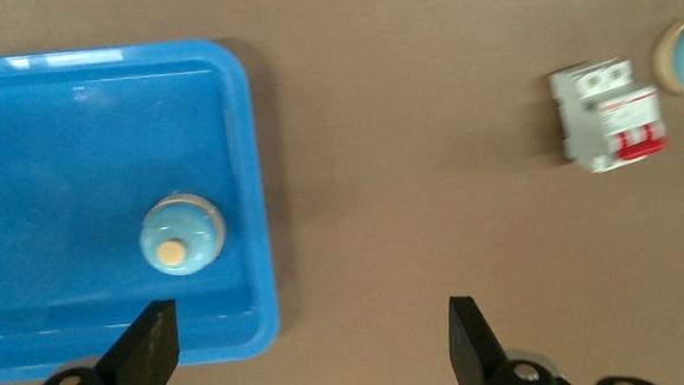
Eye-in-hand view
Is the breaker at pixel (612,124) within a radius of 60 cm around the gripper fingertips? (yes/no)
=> yes
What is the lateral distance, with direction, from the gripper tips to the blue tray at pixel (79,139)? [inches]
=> 8 in left
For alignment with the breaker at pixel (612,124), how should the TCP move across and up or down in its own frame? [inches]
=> 8 in right / 2 in up
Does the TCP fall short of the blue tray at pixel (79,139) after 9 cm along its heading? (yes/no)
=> yes
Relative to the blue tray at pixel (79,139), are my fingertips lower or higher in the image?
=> lower
